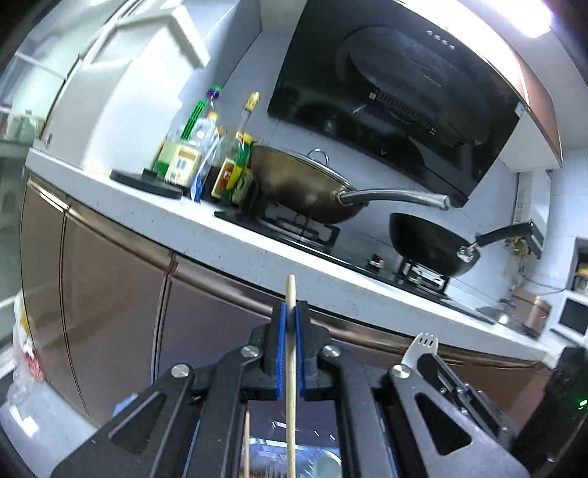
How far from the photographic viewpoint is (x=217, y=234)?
0.241 m

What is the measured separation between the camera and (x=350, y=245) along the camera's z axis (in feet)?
2.732

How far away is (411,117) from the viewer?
0.497m

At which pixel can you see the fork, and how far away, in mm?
(423, 344), 143 mm

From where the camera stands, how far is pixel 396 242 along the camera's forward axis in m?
0.584

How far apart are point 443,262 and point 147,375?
68.7 cm

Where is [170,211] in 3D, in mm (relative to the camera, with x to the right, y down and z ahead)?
(-142, -42, 237)

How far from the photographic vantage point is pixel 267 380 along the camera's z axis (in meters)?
0.068

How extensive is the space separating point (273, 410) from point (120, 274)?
1.011 ft

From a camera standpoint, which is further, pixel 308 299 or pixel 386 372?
pixel 308 299

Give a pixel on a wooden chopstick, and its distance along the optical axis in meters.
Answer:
(290,291), 0.135 meters

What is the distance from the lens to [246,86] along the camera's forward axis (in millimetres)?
731

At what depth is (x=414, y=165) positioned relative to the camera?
721 mm

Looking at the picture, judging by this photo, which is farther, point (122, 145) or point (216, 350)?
point (122, 145)

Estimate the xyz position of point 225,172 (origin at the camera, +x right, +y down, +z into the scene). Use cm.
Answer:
(-17.5, -19.7, 55.8)

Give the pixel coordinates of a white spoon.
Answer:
[325, 467]

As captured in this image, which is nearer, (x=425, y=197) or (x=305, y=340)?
(x=305, y=340)

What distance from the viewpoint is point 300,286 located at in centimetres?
25.1

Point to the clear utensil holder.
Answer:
(279, 447)

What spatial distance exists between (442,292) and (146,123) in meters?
0.906

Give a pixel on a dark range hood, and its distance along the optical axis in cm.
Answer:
[397,96], 45.1 cm

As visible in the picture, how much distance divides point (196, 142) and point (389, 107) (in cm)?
60.0
